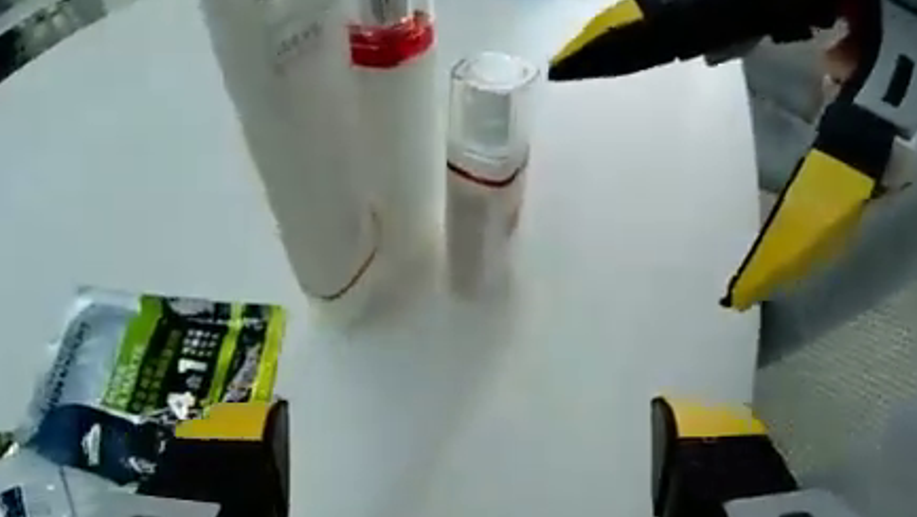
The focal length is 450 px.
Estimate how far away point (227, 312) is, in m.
0.21
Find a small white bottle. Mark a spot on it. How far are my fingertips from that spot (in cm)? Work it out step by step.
Where the fingertips would meet: pixel (447, 385), depth: about 12.4 cm
Small white bottle: pixel (490, 83), depth: about 15.1 cm
Ahead = object depth - fingertip depth = 15.1 - 12.4 = 2.7 cm
Right of the fingertips: about 1.4 cm
Down from the fingertips: about -9.5 cm
Distance = sqrt(ahead^2 + right^2 + down^2) = sqrt(2.7^2 + 1.4^2 + (-9.5)^2) = 10.0 cm
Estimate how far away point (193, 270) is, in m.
0.23
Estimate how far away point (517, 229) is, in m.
0.27
